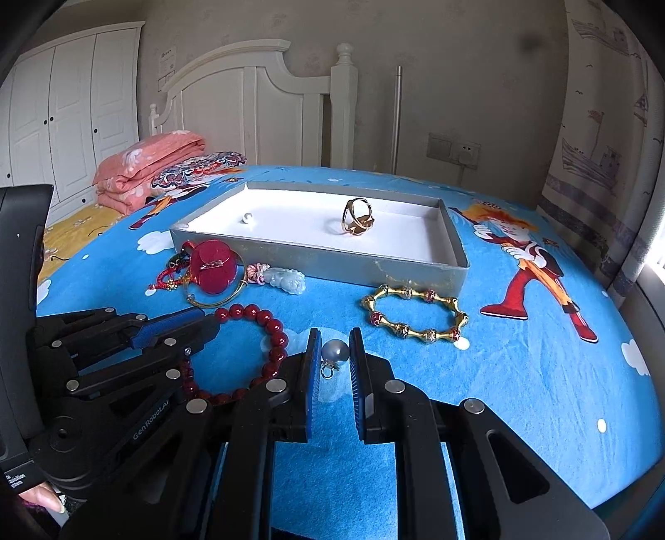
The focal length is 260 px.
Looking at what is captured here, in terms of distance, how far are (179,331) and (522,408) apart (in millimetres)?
217

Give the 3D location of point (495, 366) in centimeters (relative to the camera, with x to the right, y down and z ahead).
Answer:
(11.2, 6.4, 14.4)

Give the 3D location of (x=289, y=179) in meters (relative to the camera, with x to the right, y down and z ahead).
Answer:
(-0.089, -0.189, 0.479)

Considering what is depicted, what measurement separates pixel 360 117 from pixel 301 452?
94.7cm

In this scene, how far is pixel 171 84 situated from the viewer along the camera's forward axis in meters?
0.99

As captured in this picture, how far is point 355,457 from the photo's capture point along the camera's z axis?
0.10m

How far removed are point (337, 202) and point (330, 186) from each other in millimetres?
25

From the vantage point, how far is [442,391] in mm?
133

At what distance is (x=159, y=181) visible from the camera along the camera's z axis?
2.227 feet

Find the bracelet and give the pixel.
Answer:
[266,317]

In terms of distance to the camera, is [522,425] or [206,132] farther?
[206,132]

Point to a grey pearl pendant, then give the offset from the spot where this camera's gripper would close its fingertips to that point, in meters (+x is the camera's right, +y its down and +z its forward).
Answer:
(334, 351), offset (-0.001, -0.001, -0.016)

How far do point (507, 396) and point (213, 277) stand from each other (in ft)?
0.77

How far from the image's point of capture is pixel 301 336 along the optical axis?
16.9 centimetres

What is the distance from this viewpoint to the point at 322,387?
13.8cm

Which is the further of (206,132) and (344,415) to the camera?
(206,132)

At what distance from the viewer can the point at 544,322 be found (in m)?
0.17

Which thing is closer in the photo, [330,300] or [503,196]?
[330,300]

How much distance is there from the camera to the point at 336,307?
0.635 ft
